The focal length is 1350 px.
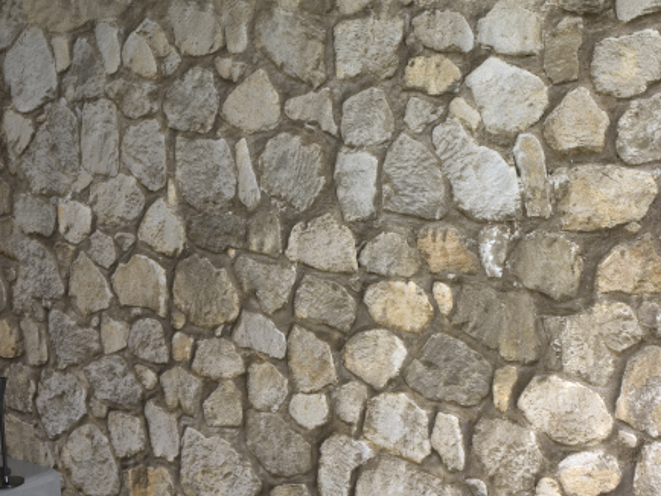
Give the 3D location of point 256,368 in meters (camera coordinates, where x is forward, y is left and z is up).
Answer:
(3.23, 0.17, -0.29)

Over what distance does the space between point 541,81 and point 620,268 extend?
1.30 ft

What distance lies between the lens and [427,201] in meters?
2.83

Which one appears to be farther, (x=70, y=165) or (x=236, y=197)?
(x=70, y=165)

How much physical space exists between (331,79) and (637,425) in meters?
1.01

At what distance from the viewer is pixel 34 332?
380 centimetres

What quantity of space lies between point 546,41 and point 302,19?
2.11 ft

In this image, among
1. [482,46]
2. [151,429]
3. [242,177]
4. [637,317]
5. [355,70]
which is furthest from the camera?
[151,429]

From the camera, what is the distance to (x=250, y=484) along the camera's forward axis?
330 cm

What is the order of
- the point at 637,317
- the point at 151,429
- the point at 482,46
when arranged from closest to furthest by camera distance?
the point at 637,317 → the point at 482,46 → the point at 151,429

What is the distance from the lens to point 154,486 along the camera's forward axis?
3535 millimetres

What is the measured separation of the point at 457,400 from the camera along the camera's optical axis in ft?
9.29

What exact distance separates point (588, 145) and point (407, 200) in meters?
0.46

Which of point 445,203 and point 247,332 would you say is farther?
point 247,332

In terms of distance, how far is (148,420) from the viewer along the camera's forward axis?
352 cm

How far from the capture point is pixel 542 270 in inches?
104

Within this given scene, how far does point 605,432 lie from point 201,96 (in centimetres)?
128

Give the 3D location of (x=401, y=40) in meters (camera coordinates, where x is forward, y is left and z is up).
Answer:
(2.83, -0.15, 0.44)

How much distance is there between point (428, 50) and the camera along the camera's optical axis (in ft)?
9.10

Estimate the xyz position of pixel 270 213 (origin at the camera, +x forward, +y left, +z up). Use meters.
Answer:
(3.14, 0.14, 0.08)

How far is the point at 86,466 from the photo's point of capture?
3734mm

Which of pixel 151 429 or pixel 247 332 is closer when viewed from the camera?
pixel 247 332

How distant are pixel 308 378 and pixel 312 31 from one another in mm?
790
